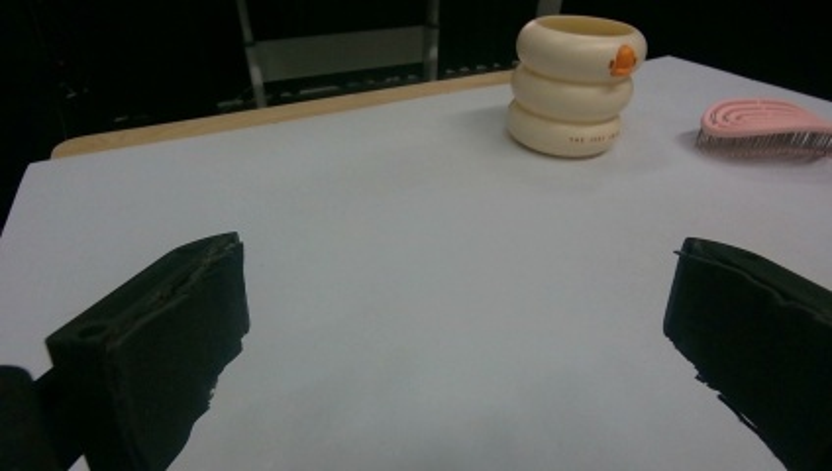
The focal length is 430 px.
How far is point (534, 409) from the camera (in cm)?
18.5
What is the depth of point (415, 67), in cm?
190.6
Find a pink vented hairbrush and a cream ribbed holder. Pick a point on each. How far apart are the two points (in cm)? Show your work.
Pink vented hairbrush: at (752, 126), depth ≈ 36.7 cm
Cream ribbed holder: at (581, 53), depth ≈ 31.8 cm
Gap in the image plane ≈ 17.3 cm
Depth gap = 36.7 - 31.8 = 4.9 cm
Distance = sqrt(gap in the image plane^2 + depth gap^2) = sqrt(17.3^2 + 4.9^2) = 18.0 cm
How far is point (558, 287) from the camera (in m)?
0.246
